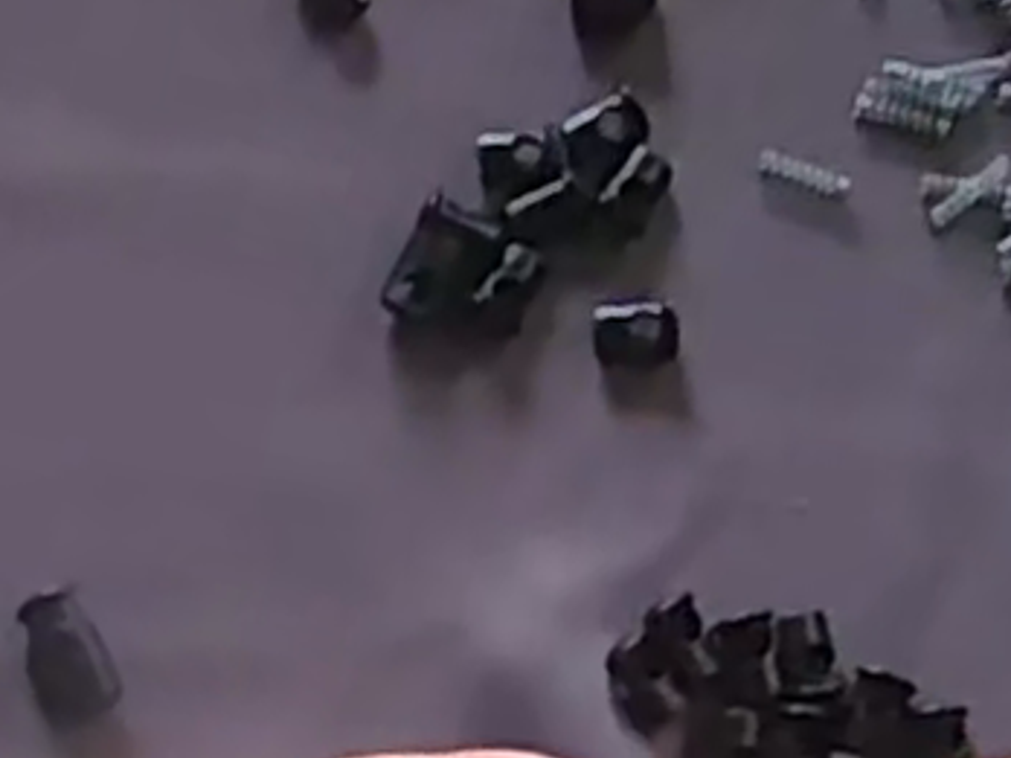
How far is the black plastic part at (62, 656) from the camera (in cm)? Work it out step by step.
Edge pixels: (34, 593), (92, 721)
Real span ≈ 2.2 cm
Span in pixels = √((92 - 34)² + (721 - 593)²) = 141 px
Focal length ≈ 2000 px
Distance = focal length × real span / span in pixels = 2000 × 2.2 / 141 = 31.2 cm
